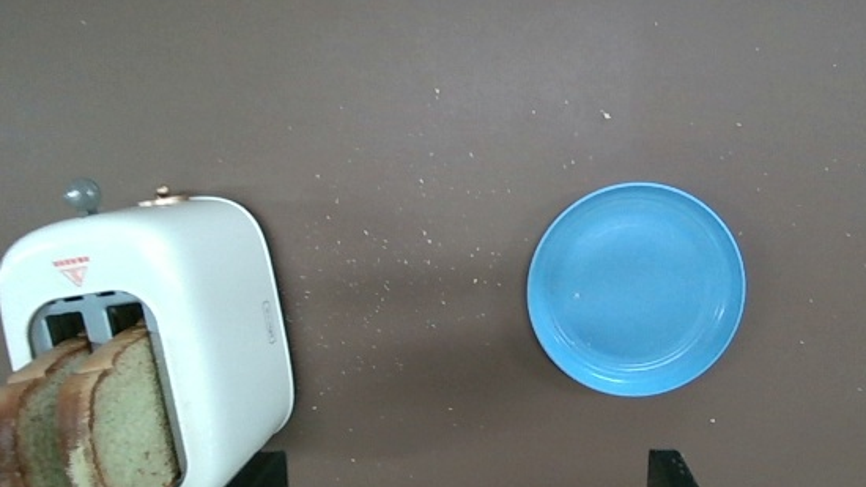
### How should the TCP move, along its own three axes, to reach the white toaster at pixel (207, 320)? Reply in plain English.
You'd move 20.5 cm left, 2.4 cm down and 26.5 cm forward.

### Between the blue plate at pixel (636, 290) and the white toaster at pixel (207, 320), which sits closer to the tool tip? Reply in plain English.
Pretty sure it's the white toaster.

